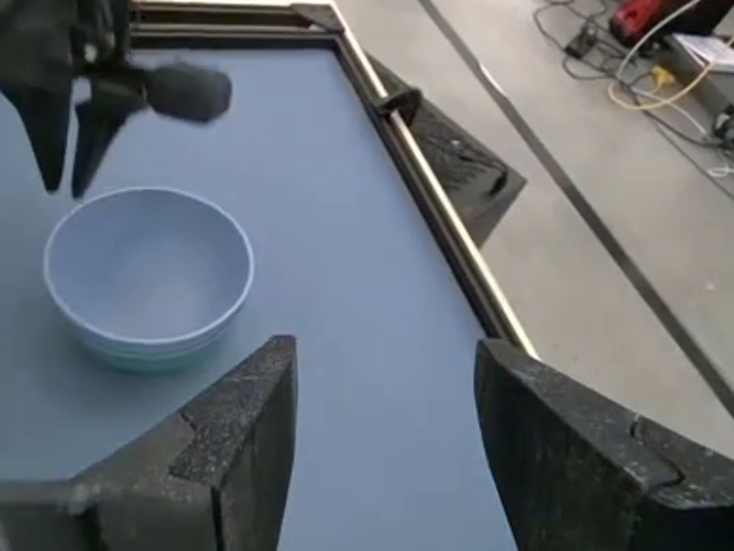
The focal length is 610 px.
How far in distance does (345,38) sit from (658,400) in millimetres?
1326

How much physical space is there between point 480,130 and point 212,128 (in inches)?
64.97

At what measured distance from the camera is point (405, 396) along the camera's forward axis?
537mm

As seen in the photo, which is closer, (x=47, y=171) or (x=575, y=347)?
(x=47, y=171)

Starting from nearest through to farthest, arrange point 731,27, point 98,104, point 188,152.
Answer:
1. point 98,104
2. point 188,152
3. point 731,27

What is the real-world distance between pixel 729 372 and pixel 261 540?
202.7cm

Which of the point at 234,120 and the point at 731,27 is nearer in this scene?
the point at 234,120

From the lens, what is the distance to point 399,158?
2.350 feet

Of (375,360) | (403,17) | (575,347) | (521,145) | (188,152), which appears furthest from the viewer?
(403,17)

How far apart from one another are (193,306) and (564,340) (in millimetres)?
1359

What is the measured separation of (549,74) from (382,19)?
73.2cm

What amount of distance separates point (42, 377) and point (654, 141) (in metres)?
2.521

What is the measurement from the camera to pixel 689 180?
7.752 feet

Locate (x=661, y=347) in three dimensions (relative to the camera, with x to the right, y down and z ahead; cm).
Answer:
(83.5, 20.4, 177.8)

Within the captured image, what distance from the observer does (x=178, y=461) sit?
0.206 feet

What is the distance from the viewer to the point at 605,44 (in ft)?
9.302

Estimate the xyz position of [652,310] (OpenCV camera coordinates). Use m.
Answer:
(0.851, 0.102, 1.867)

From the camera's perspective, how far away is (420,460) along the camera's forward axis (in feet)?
1.662

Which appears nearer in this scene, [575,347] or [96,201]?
[96,201]

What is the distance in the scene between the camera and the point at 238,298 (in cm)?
45.6

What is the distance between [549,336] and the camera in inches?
66.16

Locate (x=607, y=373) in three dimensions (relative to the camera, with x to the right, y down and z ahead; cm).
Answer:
(63.7, 26.1, 165.9)

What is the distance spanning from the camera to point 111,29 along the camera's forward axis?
33.1cm
